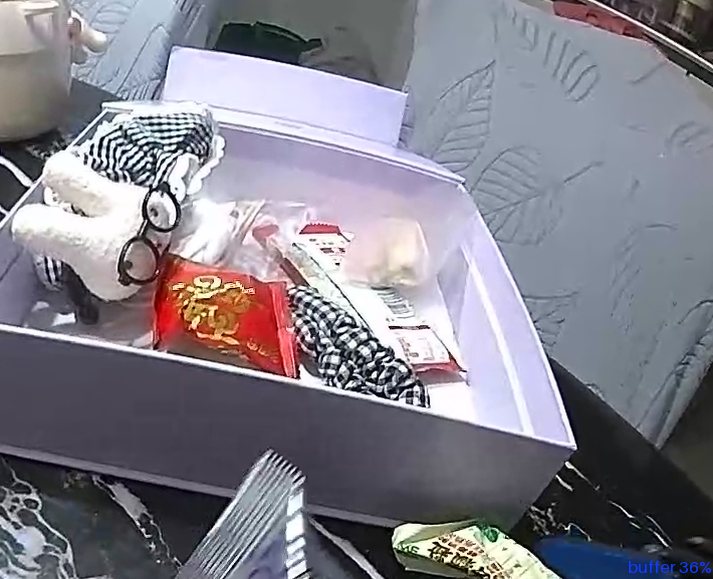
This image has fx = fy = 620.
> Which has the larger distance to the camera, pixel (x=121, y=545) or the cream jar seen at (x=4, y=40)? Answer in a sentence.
Between pixel (x=121, y=545) and the cream jar seen at (x=4, y=40), the more distant from the lens is the cream jar seen at (x=4, y=40).
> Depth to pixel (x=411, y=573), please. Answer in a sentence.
Pixel (x=411, y=573) appears at a camera distance of 20.4 centimetres.
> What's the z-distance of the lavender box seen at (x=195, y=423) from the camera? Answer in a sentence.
The picture puts the lavender box seen at (x=195, y=423) at a depth of 18.6 centimetres.
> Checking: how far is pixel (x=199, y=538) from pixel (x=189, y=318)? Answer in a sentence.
The distance from pixel (x=199, y=538) to pixel (x=189, y=318) is 8.9 centimetres.
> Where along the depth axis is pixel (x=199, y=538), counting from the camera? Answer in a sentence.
In this image, the depth of pixel (x=199, y=538) is roughly 18.8 centimetres.
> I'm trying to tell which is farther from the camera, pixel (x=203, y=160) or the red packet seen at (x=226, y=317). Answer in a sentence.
Of pixel (x=203, y=160) and the red packet seen at (x=226, y=317), the one with the larger depth is pixel (x=203, y=160).
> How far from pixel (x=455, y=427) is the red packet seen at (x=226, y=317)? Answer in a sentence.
The red packet seen at (x=226, y=317) and pixel (x=455, y=427) sit about 10.3 centimetres from each other.
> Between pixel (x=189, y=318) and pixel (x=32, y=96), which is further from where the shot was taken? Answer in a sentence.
Of pixel (x=32, y=96) and pixel (x=189, y=318), the camera is farther from pixel (x=32, y=96).
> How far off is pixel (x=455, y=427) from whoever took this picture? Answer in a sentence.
The depth of pixel (x=455, y=427) is 19.2 centimetres.
